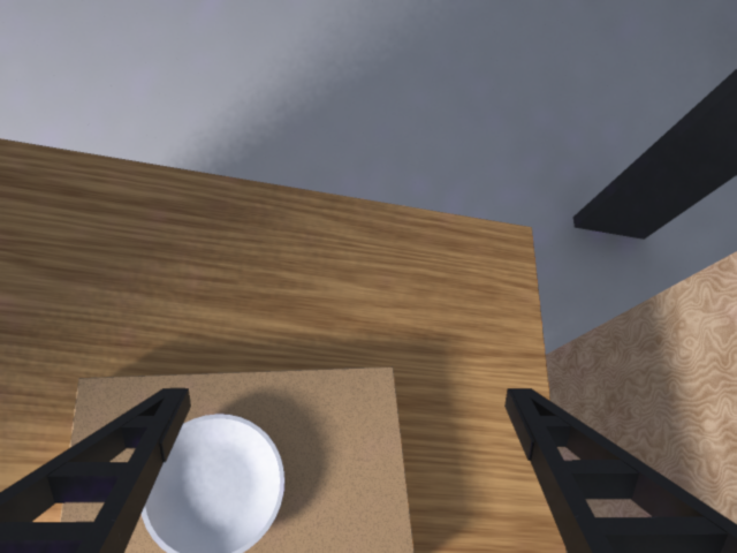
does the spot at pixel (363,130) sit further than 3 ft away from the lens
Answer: yep
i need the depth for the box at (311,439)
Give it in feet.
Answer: around 1.2 ft
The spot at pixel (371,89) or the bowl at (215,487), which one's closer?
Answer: the bowl at (215,487)
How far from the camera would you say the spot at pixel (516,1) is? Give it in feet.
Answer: around 6.9 ft
